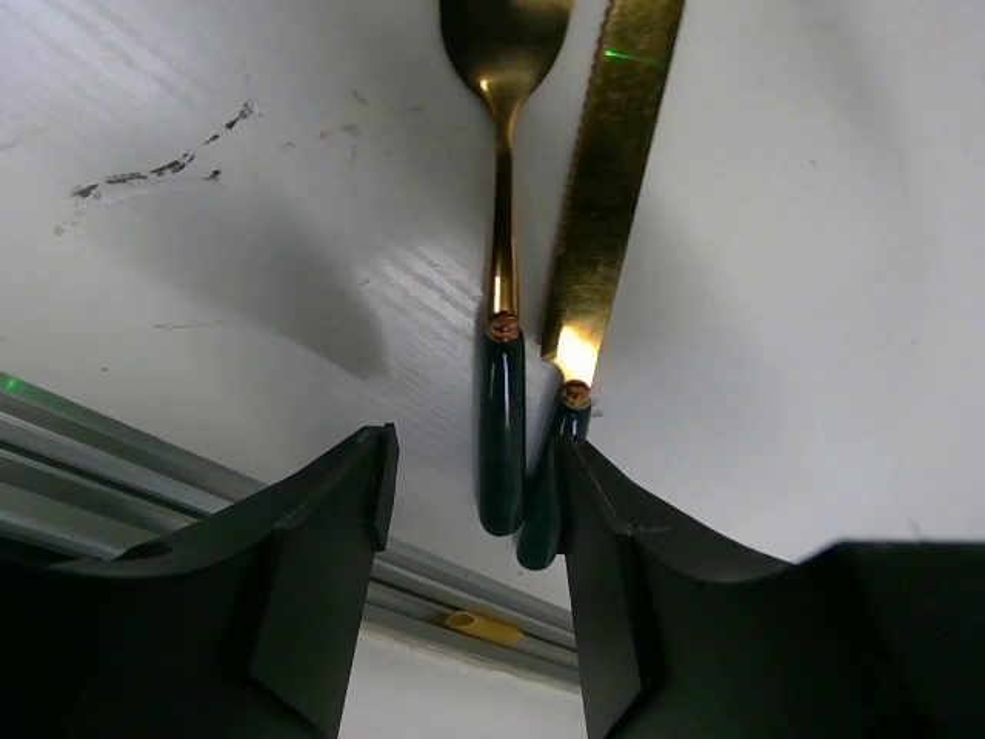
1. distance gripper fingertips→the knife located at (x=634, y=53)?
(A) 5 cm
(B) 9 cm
B
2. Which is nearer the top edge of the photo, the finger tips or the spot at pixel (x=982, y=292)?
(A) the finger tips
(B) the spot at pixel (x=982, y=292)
B
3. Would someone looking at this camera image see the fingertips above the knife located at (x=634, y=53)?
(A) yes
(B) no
B
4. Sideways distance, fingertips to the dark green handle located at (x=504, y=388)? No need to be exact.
right: 1 cm
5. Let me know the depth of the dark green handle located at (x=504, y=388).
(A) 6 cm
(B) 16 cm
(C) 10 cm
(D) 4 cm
B
